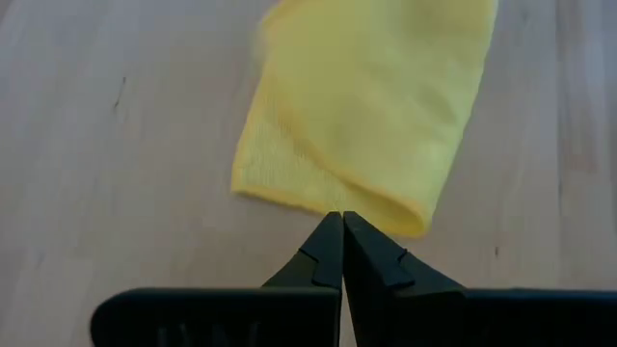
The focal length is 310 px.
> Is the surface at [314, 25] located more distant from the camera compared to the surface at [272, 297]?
yes
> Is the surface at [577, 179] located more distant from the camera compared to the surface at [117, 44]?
yes
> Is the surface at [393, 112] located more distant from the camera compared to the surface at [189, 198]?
yes
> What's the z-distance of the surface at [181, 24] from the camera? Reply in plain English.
Maybe 20.3 centimetres.
